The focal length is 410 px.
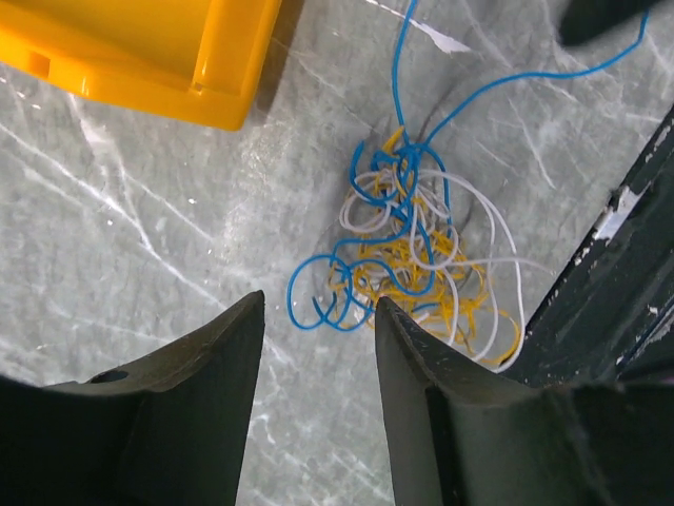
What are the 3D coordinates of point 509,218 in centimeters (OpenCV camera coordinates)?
(9.4, -2.0, 22.2)

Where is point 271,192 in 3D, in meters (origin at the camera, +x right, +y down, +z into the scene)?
(-0.035, -0.034, 0.222)

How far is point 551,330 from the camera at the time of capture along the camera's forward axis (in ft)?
0.792

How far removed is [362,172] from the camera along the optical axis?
0.710 ft

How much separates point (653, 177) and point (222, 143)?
0.735 feet

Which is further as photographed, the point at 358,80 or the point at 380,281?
the point at 380,281

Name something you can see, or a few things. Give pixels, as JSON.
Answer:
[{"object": "white wire", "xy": [363, 229]}, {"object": "yellow wire", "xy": [420, 272]}, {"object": "blue wire", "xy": [396, 83]}]

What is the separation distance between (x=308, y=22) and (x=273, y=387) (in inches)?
8.18

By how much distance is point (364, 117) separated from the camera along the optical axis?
0.208 metres

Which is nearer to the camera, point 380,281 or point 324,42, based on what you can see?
point 324,42

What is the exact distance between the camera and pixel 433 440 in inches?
2.40

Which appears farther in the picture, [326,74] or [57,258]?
[57,258]

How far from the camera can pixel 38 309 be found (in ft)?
0.820

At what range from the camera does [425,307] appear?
0.771ft

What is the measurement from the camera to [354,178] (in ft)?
0.707

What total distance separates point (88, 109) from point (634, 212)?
0.292 m

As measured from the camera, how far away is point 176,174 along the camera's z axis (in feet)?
0.722

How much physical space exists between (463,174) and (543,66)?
0.203ft
